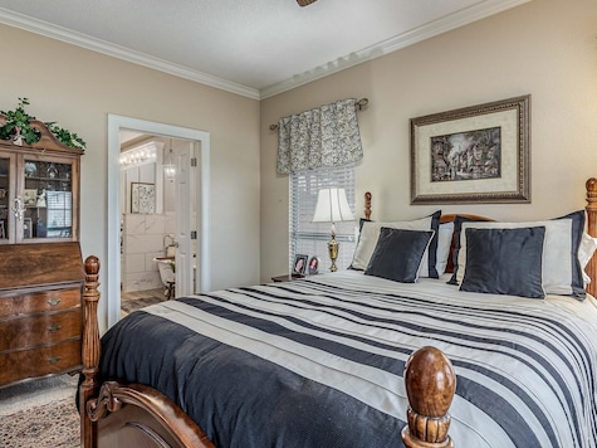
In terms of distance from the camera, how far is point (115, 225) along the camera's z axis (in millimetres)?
3410

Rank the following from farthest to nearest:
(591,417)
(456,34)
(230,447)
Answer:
1. (456,34)
2. (591,417)
3. (230,447)

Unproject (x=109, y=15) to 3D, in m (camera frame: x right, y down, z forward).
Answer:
(-1.46, -1.62, 2.90)

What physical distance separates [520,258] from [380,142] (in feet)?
5.69

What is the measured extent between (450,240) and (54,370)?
9.80 ft

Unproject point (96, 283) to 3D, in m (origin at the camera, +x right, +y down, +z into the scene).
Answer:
(-0.89, 0.26, 1.67)

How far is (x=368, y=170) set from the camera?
138 inches

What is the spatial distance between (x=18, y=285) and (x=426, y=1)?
11.4 ft

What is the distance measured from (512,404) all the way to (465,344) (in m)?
0.32

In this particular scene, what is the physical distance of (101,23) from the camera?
3.01m

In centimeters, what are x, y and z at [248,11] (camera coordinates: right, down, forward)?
(-38, -161, 282)

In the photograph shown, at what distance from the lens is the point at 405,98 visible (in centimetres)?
325

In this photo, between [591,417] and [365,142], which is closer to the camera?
[591,417]

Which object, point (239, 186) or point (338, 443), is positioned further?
point (239, 186)

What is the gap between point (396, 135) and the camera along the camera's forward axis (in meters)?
3.31

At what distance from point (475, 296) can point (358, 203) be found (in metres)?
1.73

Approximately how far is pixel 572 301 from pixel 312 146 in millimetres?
2649

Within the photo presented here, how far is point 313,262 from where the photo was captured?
3922 millimetres

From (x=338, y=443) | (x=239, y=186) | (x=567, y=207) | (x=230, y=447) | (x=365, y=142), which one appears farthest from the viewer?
(x=239, y=186)

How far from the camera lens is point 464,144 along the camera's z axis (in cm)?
287

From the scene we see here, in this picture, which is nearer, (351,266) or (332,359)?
(332,359)

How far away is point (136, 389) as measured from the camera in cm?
136

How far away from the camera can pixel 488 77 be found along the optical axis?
2.77m
